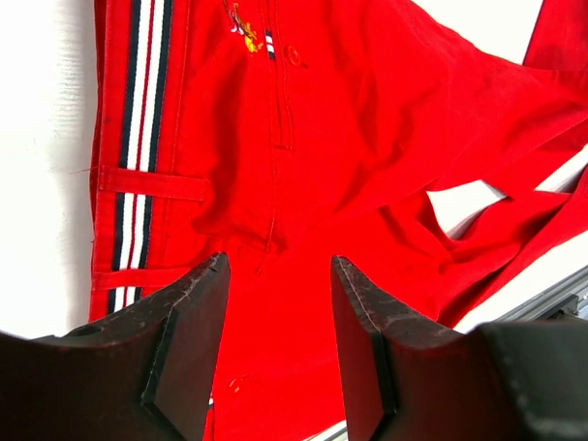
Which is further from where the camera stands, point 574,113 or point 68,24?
point 574,113

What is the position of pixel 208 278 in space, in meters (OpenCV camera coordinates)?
(-0.026, 0.018, 0.118)

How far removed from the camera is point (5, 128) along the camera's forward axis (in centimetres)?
19.6

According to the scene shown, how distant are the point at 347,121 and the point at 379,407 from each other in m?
0.243

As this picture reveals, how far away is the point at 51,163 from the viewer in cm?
21.1

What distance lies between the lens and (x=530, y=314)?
659 millimetres

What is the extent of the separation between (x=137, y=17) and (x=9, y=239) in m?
0.139

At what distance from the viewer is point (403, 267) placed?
1.295ft

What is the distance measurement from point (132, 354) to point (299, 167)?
0.194 meters

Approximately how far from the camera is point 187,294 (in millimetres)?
100

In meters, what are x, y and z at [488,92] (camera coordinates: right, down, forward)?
(0.191, -0.125, 0.371)

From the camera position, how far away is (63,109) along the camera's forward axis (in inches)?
8.23

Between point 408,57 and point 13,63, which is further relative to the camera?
point 408,57

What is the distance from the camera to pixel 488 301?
0.555 metres

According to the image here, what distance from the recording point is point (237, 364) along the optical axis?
0.297 meters

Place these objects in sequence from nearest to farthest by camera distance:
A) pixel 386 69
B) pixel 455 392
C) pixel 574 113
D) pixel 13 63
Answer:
pixel 455 392 → pixel 13 63 → pixel 386 69 → pixel 574 113

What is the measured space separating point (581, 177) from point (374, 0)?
21.63 inches

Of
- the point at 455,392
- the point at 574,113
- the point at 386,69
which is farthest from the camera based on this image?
the point at 574,113

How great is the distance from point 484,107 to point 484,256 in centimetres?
18.6

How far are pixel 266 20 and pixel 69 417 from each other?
0.786ft

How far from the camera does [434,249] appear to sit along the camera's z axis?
41.1 centimetres

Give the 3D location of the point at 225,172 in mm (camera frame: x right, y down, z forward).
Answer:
(-39, -28, 217)

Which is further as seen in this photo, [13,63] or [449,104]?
[449,104]
